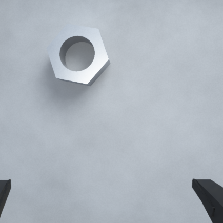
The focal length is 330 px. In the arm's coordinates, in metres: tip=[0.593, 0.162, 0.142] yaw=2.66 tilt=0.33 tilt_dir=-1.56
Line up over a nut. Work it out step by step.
Nut: at (64, 44)
Spot straight below the gripper: (111, 158)
Gap right in the image ≈ -0.031 m
Gap up in the image ≈ 0.082 m
Image right, in the arm's axes = (cos(yaw), sin(yaw)) = (cos(2.66), sin(2.66)) = (-0.886, 0.463)
Image up, in the arm's axes = (-sin(yaw), cos(yaw)) = (-0.463, -0.886)
Move = gap right × image right + gap up × image up = -0.031 × (-0.886, 0.463) + 0.082 × (-0.463, -0.886) = (-0.011, -0.087) m
Target = tip + move = (0.593, 0.162) + (-0.011, -0.087) = (0.582, 0.075) m
Length of the move = √((-0.011)² + (-0.087)²) = 0.088 m
Lined up to begin with (within 0.02 m)? 0.088 ≥ 0.02, so no
